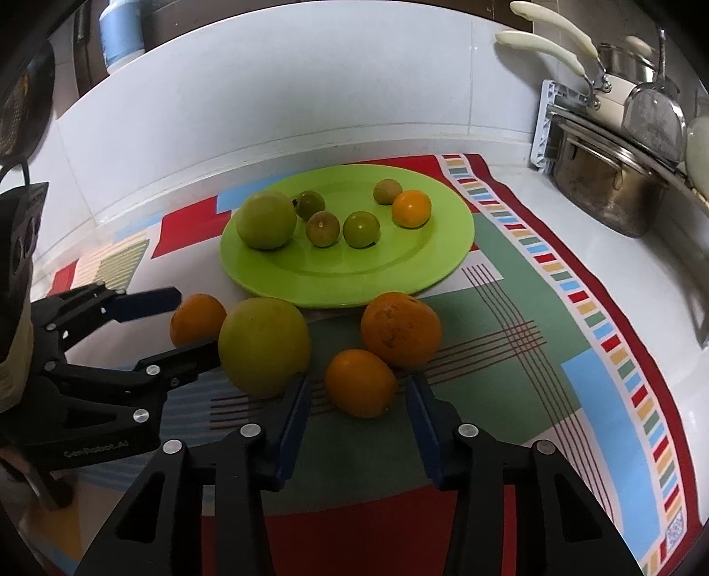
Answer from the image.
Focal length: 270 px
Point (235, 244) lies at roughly 21 centimeters from the camera.
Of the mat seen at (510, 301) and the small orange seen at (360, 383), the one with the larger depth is the mat.
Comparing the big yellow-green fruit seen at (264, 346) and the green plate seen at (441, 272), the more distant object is the green plate.
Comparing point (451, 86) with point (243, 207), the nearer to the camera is point (243, 207).
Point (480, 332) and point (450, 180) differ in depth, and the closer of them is point (480, 332).
